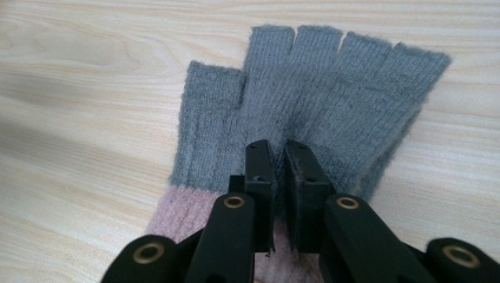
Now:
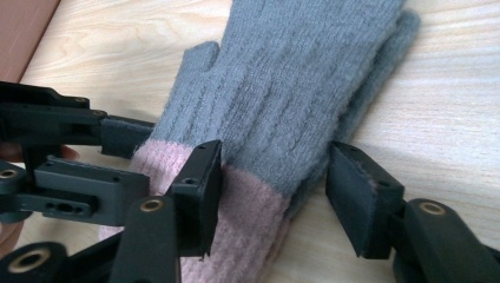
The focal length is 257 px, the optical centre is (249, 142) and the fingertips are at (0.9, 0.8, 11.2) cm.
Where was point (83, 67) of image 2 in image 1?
[43, 70]
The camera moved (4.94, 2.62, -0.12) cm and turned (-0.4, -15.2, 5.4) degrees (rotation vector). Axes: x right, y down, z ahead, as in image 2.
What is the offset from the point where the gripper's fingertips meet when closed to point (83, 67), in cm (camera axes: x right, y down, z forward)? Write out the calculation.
In image 1: (43, 70)
Lens distortion: small
With the camera's turn undone = (43, 70) rotated by (0.4, 15.2, -5.4) degrees = (132, 93)
Parallax in x = 132 - 83 = 49 px
Pixels from centre = 132 - 249 = -117 px
Depth = (focal length × move right - pixels from centre × move ahead) / parallax = (257 × 4.94 - (-117) × (-0.12)) / 49 = (1269.58 - 14.04) / 49 = 1255.54 / 49 = 25.6 cm
Right of the camera ≈ -16.7 cm
Down from the camera ≈ -7.6 cm
From the fingertips = (right, down, depth) - fingertips = (-16.7, -7.6, 25.6) - (0.9, 0.8, 11.2) = (-17.6, -8.4, 14.4) cm
Between the fingers? no
